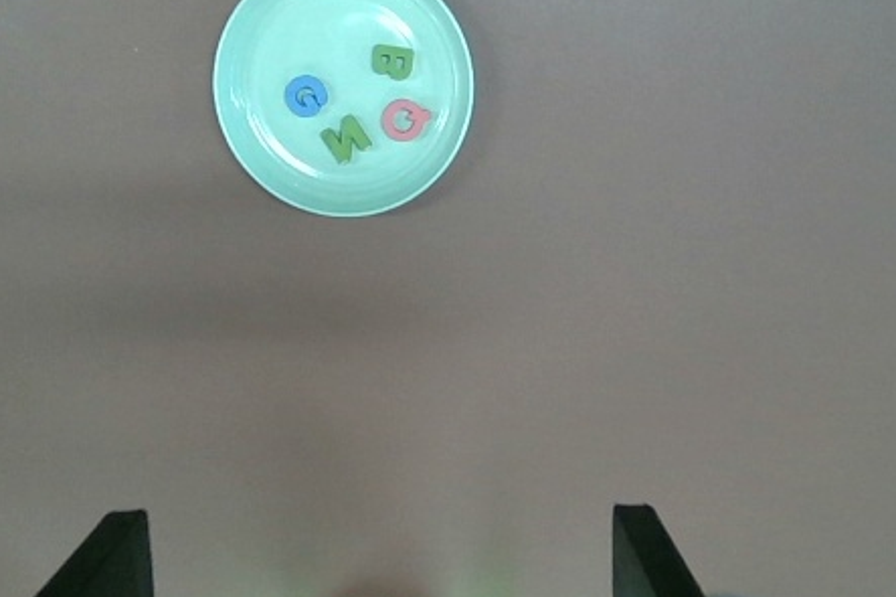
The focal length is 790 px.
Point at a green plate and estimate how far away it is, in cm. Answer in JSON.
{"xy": [340, 65], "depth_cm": 61.1}
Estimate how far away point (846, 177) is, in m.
0.62
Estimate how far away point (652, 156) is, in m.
0.62
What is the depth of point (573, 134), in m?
0.62
